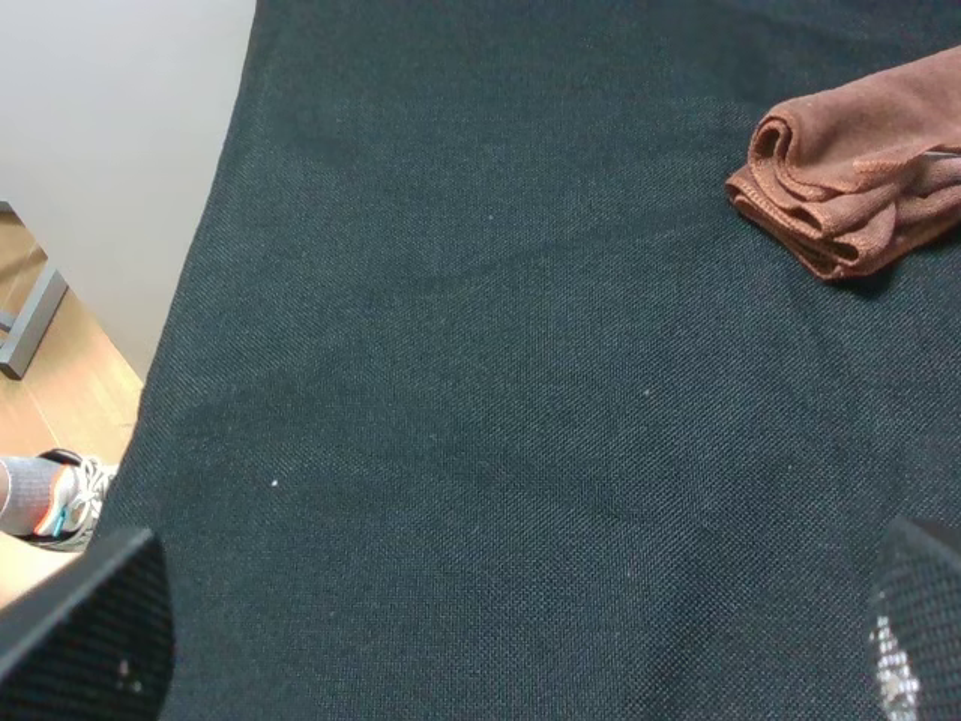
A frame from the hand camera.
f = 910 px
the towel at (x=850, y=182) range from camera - 412 millimeters
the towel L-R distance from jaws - 161 millimeters to the right
